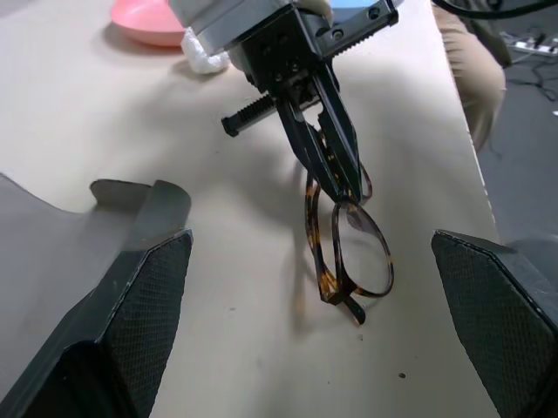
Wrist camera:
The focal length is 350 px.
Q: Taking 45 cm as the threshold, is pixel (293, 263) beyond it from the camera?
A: no
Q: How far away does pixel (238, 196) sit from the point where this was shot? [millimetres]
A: approximately 226 mm
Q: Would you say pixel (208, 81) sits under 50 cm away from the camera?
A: yes
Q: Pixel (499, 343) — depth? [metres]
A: approximately 0.070 m
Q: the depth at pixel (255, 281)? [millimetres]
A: approximately 182 mm
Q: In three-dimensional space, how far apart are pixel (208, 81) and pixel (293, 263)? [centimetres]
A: approximately 23.1 cm
